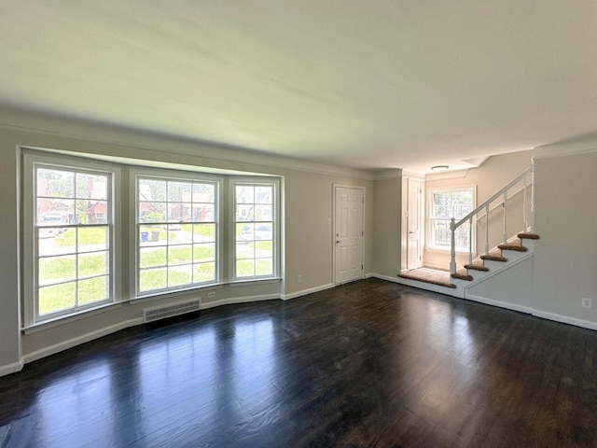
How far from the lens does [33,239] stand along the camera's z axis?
8.49 feet

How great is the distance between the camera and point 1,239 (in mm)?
2338

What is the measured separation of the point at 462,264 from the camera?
18.0 feet

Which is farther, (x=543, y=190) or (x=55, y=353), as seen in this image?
(x=543, y=190)

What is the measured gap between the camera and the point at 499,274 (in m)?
4.04

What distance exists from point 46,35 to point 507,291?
5.59m

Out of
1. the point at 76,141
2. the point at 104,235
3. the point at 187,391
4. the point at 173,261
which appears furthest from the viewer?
the point at 173,261

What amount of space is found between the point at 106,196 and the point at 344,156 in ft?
11.0

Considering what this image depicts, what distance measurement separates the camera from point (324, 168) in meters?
4.85

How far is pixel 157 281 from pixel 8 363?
1.51 meters

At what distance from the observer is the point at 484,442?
1637 millimetres

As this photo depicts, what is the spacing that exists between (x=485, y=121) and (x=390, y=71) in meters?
1.55

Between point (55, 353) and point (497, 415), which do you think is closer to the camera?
point (497, 415)

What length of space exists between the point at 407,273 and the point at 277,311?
120 inches

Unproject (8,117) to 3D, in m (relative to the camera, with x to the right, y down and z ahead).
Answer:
(-2.61, -0.96, 2.31)

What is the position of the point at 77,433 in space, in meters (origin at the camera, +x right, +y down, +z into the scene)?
(-1.49, 1.41, 1.73)

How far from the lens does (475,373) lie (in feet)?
7.72

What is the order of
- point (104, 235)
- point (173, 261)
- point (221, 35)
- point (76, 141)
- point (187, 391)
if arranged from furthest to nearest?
point (173, 261)
point (104, 235)
point (76, 141)
point (187, 391)
point (221, 35)

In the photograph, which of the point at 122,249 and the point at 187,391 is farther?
the point at 122,249

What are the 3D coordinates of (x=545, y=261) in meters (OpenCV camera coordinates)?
(3.42, 0.52, 3.55)

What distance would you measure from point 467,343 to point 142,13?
155 inches

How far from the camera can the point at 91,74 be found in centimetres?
168

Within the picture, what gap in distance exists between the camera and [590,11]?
115 cm
